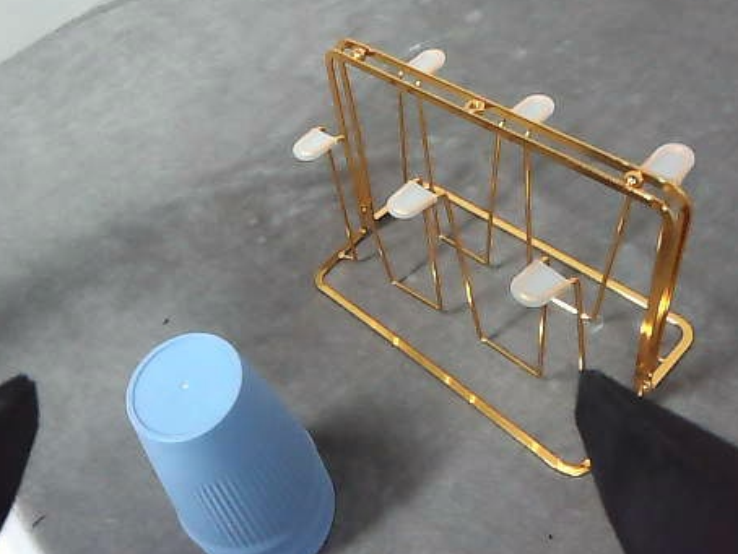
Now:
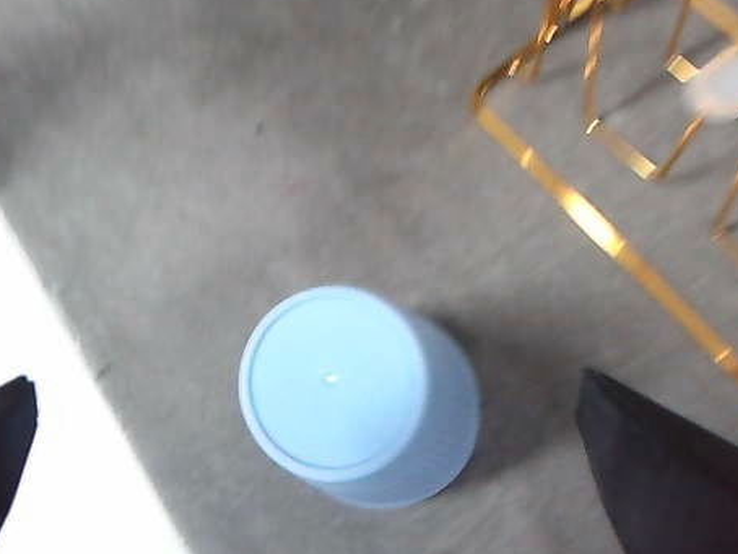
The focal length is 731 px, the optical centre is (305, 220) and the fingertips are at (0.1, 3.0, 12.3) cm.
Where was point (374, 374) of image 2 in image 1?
[210, 378]
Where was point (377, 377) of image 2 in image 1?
[212, 379]
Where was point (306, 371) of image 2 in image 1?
[172, 383]
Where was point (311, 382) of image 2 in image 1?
[175, 389]
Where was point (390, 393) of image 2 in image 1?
[219, 386]
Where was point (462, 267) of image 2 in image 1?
[317, 391]
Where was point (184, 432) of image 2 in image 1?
out of view
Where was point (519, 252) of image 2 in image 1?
[356, 374]
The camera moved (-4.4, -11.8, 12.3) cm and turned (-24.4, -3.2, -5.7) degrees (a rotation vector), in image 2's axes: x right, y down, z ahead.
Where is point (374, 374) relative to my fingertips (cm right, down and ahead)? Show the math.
Match in image 1: (210, 378)
Lens distortion: small
Without the rotation = (210, 378) rotated by (24.4, 3.2, 5.7) degrees = (252, 54)
Disparity in y = 54 − 374 = -320 px
Pixels from centre = 54 − 220 = -166 px
Depth = (focal length × move down − pixels from centre × move ahead) ÷ disparity = (731 × (-11.8) − (-166) × 12.3) ÷ (-320) = (-8625.8 − (-2041.8)) ÷ (-320) = -6584 ÷ (-320) = 20.6 cm
Right of the camera = (x − centre x) × depth ÷ focal length = (374 − 305) × 20.6 ÷ 731 = 1.9 cm
Down from the camera = (y − centre y) × depth ÷ focal length = (374 − 220) × 20.6 ÷ 731 = 4.3 cm
Offset = (right, down, depth) − fingertips = (1.9, 4.3, 20.6) − (0.1, 3.0, 12.3) = (1.8, 1.3, 8.3) cm
Would the fingertips close on that exact spot? no
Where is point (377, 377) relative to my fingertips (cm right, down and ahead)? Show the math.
Match in image 1: (212, 379)
Lens distortion: small
Without the rotation = (212, 379) rotated by (24.4, 3.2, 5.7) degrees = (254, 55)
Disparity in y = 55 − 377 = -322 px
Pixels from centre = 55 − 220 = -165 px
Depth = (focal length × move down − pixels from centre × move ahead) ÷ disparity = (731 × (-11.8) − (-165) × 12.3) ÷ (-322) = (-8625.8 − (-2029.5)) ÷ (-322) = -6596.3 ÷ (-322) = 20.5 cm
Right of the camera = (x − centre x) × depth ÷ focal length = (377 − 305) × 20.5 ÷ 731 = 2.0 cm
Down from the camera = (y − centre y) × depth ÷ focal length = (377 − 220) × 20.5 ÷ 731 = 4.4 cm
Offset = (right, down, depth) − fingertips = (2.0, 4.4, 20.5) − (0.1, 3.0, 12.3) = (1.9, 1.4, 8.2) cm
Would the fingertips close on that exact spot? no
